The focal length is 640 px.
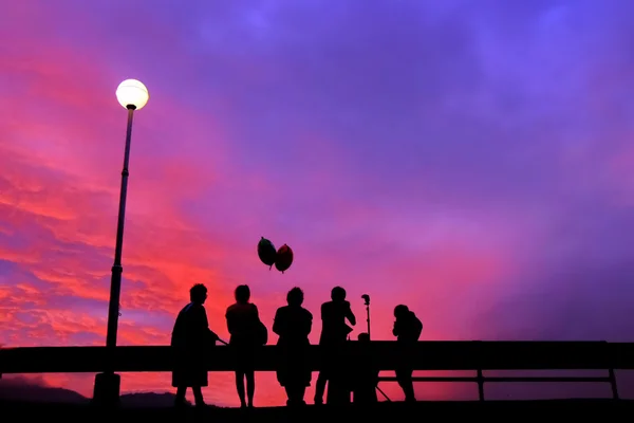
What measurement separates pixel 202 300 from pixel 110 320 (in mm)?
1980

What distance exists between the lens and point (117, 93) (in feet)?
39.1

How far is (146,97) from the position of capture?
12.1m

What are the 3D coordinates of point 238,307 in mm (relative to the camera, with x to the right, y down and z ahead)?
(-1240, 1506, 10008)

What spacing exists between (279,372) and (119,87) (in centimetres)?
605

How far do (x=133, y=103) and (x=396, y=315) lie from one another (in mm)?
6290

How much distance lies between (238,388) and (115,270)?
9.84 feet

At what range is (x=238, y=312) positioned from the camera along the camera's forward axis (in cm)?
997

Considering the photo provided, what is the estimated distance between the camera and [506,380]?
11734mm

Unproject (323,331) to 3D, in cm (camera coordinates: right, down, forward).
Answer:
(11, 198, 1047)

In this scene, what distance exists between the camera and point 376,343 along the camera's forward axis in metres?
11.2

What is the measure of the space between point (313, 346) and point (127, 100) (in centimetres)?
568

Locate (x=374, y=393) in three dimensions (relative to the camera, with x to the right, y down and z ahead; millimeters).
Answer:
(987, 3122, 10883)

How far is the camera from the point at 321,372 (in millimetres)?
10469

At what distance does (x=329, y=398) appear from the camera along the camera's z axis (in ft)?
34.8

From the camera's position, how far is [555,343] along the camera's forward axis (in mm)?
11648

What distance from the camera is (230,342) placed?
10039 mm
